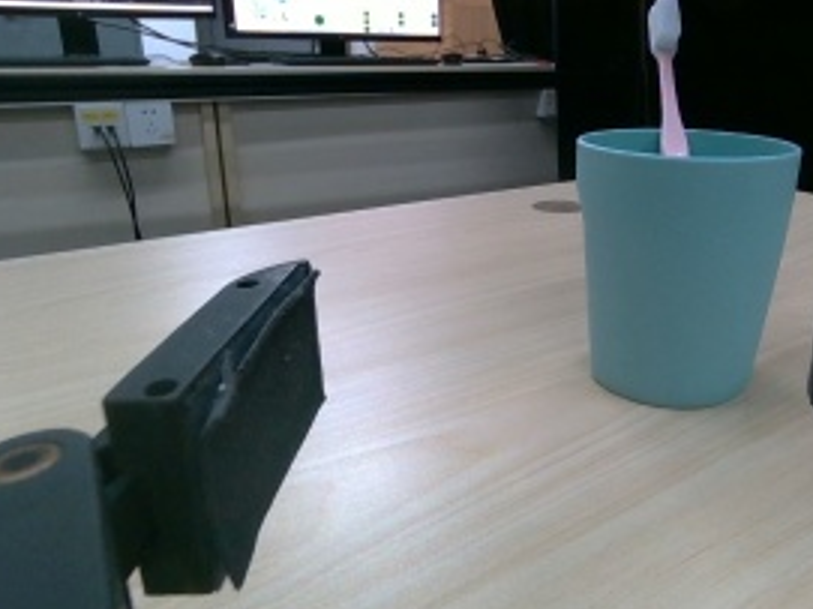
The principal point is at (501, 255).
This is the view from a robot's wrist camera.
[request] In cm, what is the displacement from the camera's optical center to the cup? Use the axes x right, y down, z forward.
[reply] 6.6, 0.2, 23.4
